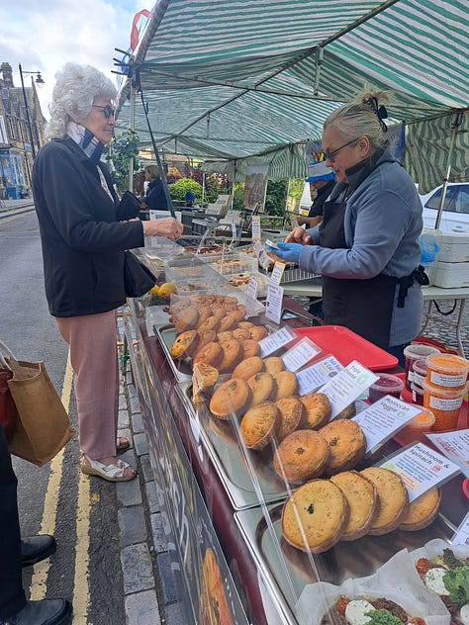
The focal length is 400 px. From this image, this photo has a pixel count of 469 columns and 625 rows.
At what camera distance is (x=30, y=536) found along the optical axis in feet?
7.09

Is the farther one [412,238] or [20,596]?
[412,238]

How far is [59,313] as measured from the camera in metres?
2.13

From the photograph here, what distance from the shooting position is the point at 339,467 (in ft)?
2.94

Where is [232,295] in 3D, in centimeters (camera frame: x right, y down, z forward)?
(-1, -9, 209)

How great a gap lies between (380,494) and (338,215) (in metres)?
1.75

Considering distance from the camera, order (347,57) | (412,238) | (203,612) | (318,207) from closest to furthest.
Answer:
1. (203,612)
2. (412,238)
3. (347,57)
4. (318,207)

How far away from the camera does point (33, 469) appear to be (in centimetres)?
279

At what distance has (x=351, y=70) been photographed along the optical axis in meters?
4.33

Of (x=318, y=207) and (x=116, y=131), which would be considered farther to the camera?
(x=116, y=131)

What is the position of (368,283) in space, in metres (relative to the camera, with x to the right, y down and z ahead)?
(0.71, -0.15, 2.09)

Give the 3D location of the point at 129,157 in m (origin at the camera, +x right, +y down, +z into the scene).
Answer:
(-1.29, -1.90, 4.84)

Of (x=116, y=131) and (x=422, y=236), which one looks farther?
(x=116, y=131)

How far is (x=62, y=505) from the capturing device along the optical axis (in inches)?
96.8

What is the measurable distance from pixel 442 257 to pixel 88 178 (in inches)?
127

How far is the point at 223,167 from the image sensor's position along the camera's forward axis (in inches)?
631

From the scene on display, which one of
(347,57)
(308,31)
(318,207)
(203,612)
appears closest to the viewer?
(203,612)

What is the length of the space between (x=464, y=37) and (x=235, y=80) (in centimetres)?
275

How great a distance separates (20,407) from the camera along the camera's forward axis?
1.75 metres

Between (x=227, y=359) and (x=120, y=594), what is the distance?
143cm

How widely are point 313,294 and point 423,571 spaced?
9.99ft

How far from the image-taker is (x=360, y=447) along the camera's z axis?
919 mm

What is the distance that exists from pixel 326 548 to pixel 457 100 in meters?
4.96
